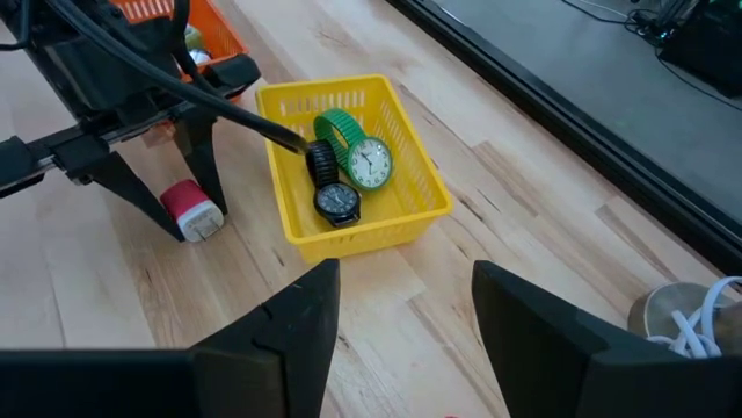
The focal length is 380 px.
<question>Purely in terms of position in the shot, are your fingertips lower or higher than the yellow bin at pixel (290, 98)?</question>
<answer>Lower.</answer>
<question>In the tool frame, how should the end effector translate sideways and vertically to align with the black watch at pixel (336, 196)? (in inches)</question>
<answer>Left: 1.5 inches, down: 1.5 inches.</answer>
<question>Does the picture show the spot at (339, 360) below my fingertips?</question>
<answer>Yes.</answer>
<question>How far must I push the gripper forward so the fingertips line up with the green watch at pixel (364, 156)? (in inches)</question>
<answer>8.1 inches.</answer>
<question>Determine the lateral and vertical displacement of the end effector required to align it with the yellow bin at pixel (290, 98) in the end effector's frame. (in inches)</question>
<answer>Left: 3.1 inches, up: 1.3 inches.</answer>
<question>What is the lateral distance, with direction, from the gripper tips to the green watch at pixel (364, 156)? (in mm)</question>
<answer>Left: 17 millimetres.</answer>
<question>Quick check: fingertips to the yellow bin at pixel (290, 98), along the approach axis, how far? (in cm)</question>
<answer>23.3 centimetres.</answer>
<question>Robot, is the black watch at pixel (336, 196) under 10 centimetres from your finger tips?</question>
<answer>No.</answer>
